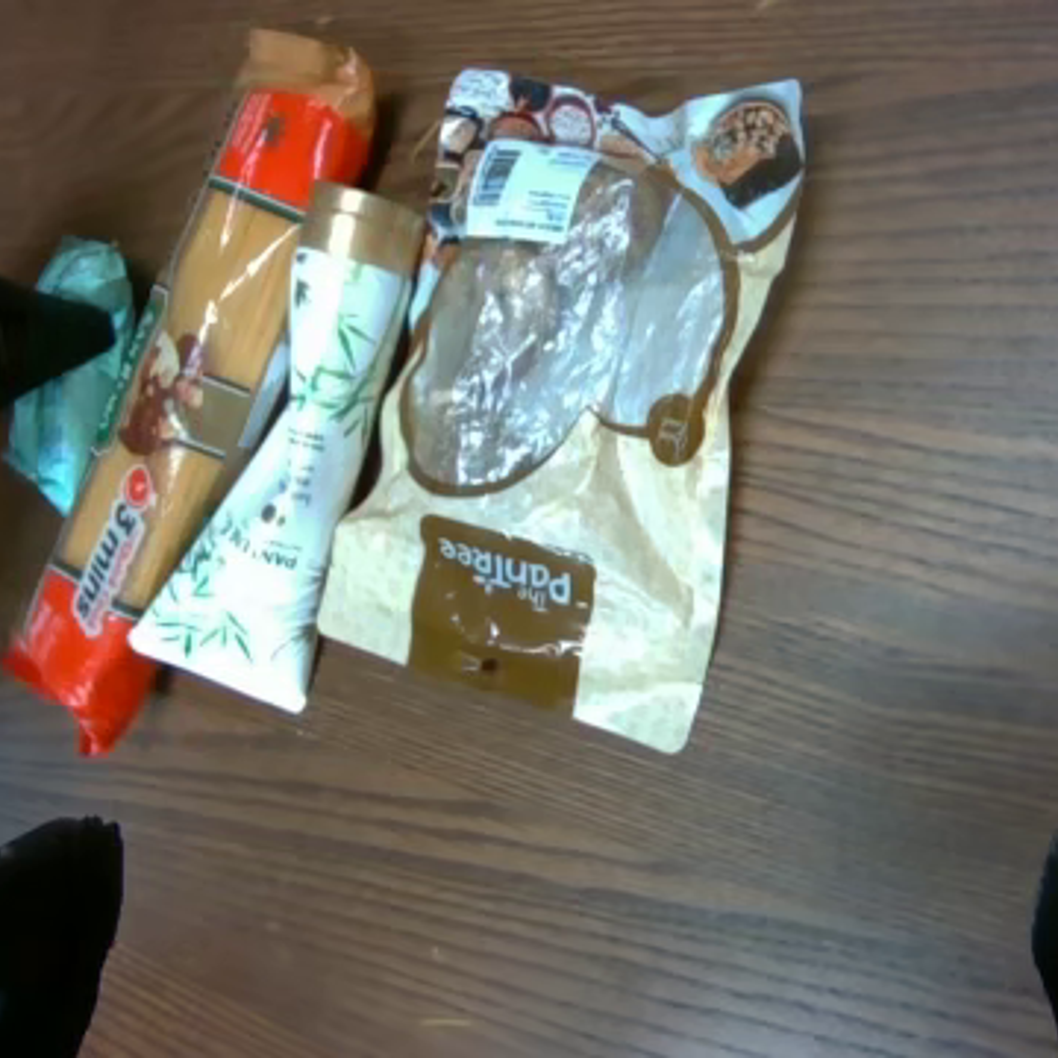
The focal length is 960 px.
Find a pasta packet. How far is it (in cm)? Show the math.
Location: (530, 542)
Opposite edges: (502, 693), (626, 106)
Apparent span = √((626 − 502)² + (693 − 106)²) = 600 px
Physical span ≈ 22.0 cm
Depth = focal length × physical span ÷ apparent span = 960 × 22.0 ÷ 600 = 35.2 cm
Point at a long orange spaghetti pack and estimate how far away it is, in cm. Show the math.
Location: (183, 424)
Opposite edges: (132, 368), (263, 419)
Apparent span = √((263 − 132)² + (419 − 368)²) = 141 px
Physical span ≈ 5.4 cm
Depth = focal length × physical span ÷ apparent span = 960 × 5.4 ÷ 141 = 36.8 cm
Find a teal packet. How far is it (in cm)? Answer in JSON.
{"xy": [60, 412], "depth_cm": 43.8}
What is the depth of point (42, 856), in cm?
8.3
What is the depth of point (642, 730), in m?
0.34
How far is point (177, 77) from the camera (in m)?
0.47
